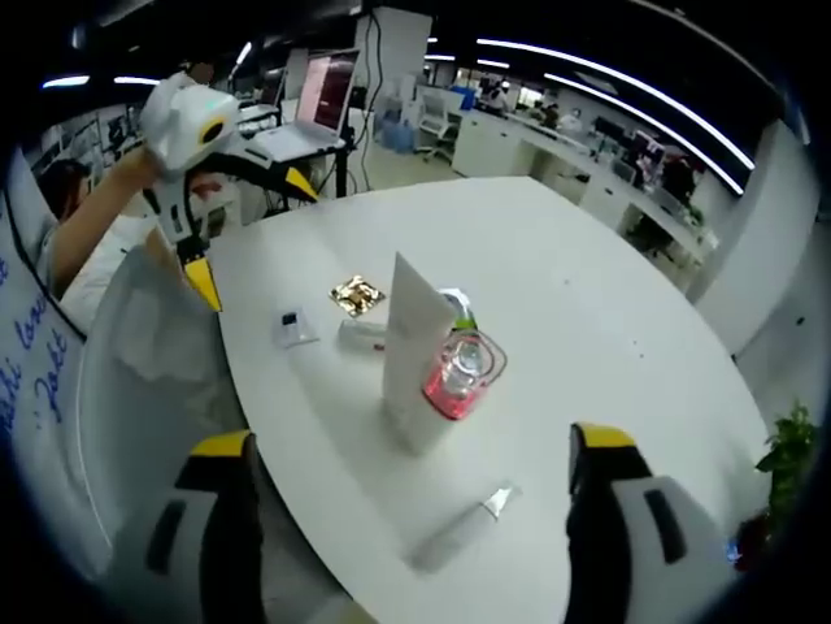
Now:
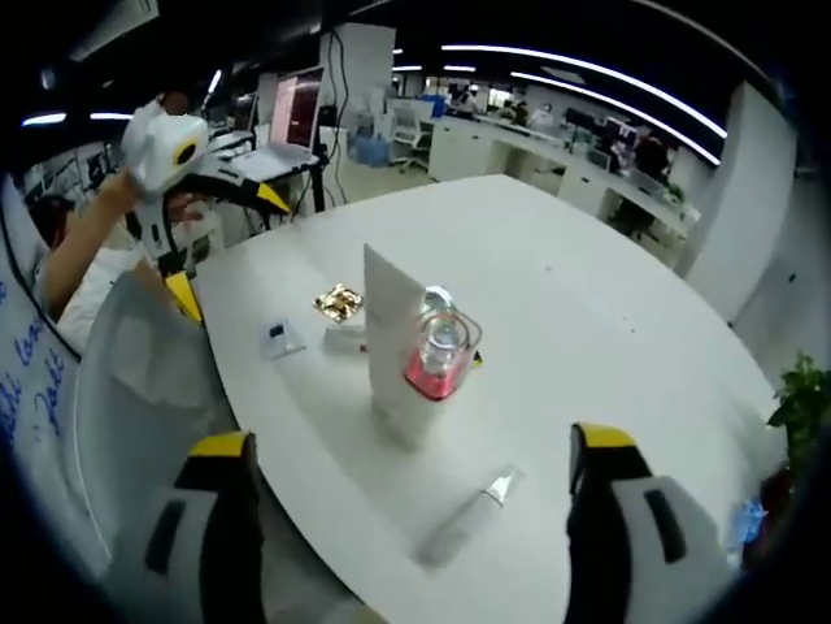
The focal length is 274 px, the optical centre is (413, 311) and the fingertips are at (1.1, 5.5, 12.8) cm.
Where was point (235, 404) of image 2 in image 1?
[239, 387]
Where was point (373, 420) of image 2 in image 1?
[381, 422]
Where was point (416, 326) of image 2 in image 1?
[442, 346]
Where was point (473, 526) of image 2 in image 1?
[468, 537]
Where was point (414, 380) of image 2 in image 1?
[431, 395]
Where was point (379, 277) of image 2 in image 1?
[409, 289]
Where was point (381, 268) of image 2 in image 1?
[411, 279]
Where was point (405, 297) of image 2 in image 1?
[437, 316]
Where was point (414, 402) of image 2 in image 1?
[428, 415]
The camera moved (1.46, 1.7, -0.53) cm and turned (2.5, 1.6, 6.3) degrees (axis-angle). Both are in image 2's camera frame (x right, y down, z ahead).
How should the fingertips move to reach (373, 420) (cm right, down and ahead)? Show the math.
In image 1: (381, 422)
Lens distortion: small
Corrected for the turn = (381, 422) rotated by (-2.5, -1.6, -6.3) degrees = (386, 440)
Parallax in y = 440 - 420 = 20 px
Pixels from centre = 440 - 311 = 129 px
Depth = (focal length · move down - pixels from centre · move ahead) / parallax = (274 · 1.7 - 129 · (-0.53)) / 20 = (465.8 - (-68.37)) / 20 = 534.17 / 20 = 26.7 cm
Right of the camera ≈ -4.1 cm
Down from the camera ≈ 11.4 cm
From the fingertips = (right, down, depth) - fingertips = (-4.1, 11.4, 26.7) - (1.1, 5.5, 12.8) = (-5.2, 5.9, 13.9) cm
Would closing now pinch that exact spot? no
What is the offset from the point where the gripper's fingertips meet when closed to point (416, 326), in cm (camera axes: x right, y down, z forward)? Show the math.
In image 1: (442, 346)
Lens distortion: small
Corrected for the turn = (442, 346) rotated by (-2.5, -1.6, -6.3) degrees = (439, 355)
Parallax in y = 355 - 326 = 29 px
Pixels from centre = 355 - 311 = 44 px
Depth = (focal length · move down - pixels from centre · move ahead) / parallax = (274 · 1.7 - 44 · (-0.53)) / 29 = (465.8 - (-23.32)) / 29 = 489.12 / 29 = 16.9 cm
Right of the camera = (x - centre x) · depth / focal length = (416 - 413) · 16.9 / 274 = 0.2 cm
Down from the camera = (y - centre y) · depth / focal length = (326 - 311) · 16.9 / 274 = 0.9 cm
From the fingertips = (right, down, depth) - fingertips = (0.2, 0.9, 16.9) - (1.1, 5.5, 12.8) = (-0.9, -4.6, 4.1) cm
Would closing now pinch that exact spot? no
